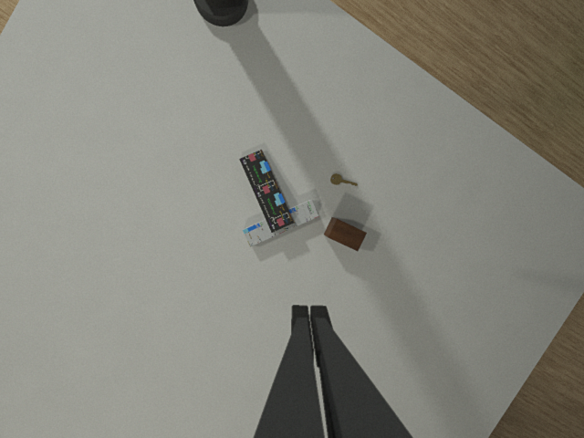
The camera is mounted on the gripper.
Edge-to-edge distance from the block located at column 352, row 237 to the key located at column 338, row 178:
6.0 cm
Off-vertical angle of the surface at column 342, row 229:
90°
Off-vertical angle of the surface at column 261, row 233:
90°
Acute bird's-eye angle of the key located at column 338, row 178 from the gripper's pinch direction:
13°
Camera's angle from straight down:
7°
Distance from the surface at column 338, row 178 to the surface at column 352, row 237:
11.2 cm
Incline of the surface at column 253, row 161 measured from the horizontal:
8°
